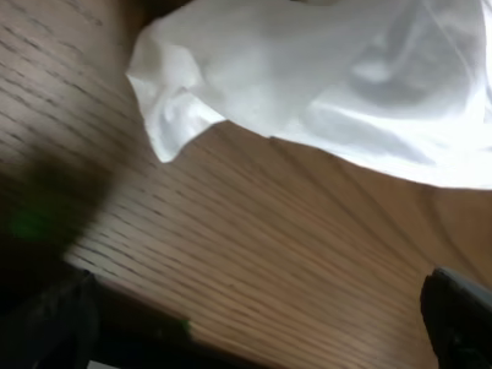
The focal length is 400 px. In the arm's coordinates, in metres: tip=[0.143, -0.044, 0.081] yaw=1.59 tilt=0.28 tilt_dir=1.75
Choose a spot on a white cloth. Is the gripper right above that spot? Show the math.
White cloth: at (451, 64)
Going straight down, the gripper lands at: (203, 141)
Offset right in the picture ≈ 0.088 m
Offset up in the picture ≈ 0.039 m
Picture right, in the arm's axes = (cos(yaw), sin(yaw)) = (cos(1.59), sin(1.59)) = (-0.019, 1.000)
Picture up, in the arm's axes = (-sin(yaw), cos(yaw)) = (-1.000, -0.019)
Move = offset right × picture right + offset up × picture up = 0.088 × (-0.019, 1.000) + 0.039 × (-1.000, -0.019) = (-0.041, 0.087) m
Goal = tip + move = (0.143, -0.044) + (-0.041, 0.087) = (0.102, 0.043) m
Length of the move = √((-0.041)² + 0.087²) = 0.096 m
Lined up (within 0.02 m)? 0.096 ≥ 0.02, so no
